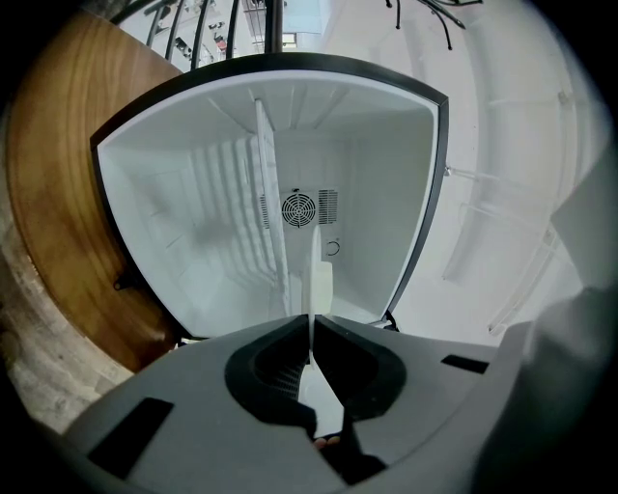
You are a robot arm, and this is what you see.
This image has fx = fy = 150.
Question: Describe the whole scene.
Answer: A grey and black gripper points into an open white compartment with a dark rim, a divider and a round fan grille on its back wall. A brown wooden surface is on the left, and the white open door is on the right. Dark metal bars are visible at the top left.

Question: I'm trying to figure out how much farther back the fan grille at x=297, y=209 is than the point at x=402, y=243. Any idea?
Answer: 13.2 centimetres

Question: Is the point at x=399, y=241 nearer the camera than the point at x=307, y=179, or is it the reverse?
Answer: the point at x=399, y=241

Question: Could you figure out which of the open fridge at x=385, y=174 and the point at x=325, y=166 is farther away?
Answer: the point at x=325, y=166

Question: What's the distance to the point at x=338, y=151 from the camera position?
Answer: 31.1 centimetres

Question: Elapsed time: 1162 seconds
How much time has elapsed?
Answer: The elapsed time is 1162 seconds.

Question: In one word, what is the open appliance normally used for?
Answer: Cooling

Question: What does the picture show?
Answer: A wide-angle view shows a gripper in front of an open, mostly empty white mini fridge with a fan grille at the back.

